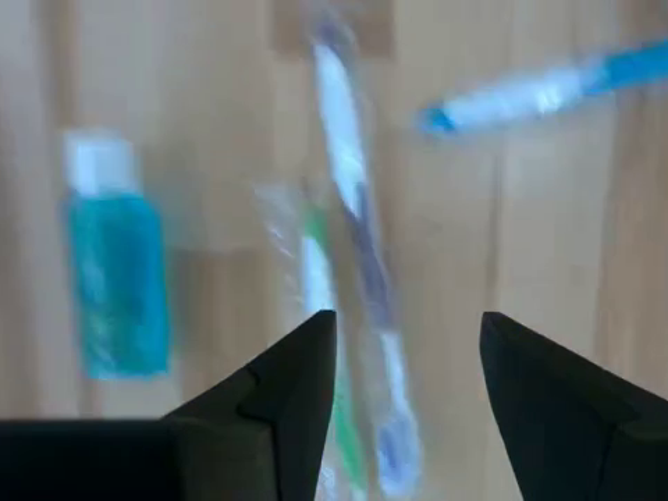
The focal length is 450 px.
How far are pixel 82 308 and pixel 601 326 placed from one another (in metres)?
0.204

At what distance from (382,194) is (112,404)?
5.69 inches

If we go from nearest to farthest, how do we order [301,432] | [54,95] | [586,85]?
1. [301,432]
2. [586,85]
3. [54,95]

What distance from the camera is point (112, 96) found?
7.01 inches

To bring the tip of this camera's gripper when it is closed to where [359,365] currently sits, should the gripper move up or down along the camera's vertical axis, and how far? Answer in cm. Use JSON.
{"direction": "down", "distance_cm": 2.9}

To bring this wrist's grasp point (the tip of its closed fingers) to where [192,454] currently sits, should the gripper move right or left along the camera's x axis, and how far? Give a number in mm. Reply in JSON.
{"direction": "left", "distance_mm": 30}

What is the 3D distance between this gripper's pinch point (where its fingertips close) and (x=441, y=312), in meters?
0.079

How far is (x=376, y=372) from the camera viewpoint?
188 mm

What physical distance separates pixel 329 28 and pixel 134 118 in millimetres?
82

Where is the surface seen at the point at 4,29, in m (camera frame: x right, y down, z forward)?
(-0.122, -0.082, 0.177)

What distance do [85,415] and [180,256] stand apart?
3.25 inches

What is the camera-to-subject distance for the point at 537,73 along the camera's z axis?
0.165 m

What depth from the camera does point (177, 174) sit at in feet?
0.594

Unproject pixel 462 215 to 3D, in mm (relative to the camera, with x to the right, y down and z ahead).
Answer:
(51, -14, 176)

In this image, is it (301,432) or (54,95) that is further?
(54,95)

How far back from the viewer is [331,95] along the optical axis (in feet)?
0.549

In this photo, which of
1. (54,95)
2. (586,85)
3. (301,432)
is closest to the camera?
(301,432)

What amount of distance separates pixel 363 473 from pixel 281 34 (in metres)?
0.182

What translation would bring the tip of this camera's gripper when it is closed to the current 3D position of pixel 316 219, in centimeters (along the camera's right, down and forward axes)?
(-2.5, -3.1, 7.1)

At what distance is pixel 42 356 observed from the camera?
196mm

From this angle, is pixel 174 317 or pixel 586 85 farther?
pixel 174 317

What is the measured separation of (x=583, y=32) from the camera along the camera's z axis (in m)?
0.163

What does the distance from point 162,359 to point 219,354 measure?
0.072ft

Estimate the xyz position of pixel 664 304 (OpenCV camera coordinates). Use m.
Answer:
(0.137, 0.022, 0.176)

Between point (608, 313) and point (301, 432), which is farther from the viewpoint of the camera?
point (608, 313)

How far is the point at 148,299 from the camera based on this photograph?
0.175 meters

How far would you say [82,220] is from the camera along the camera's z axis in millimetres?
166
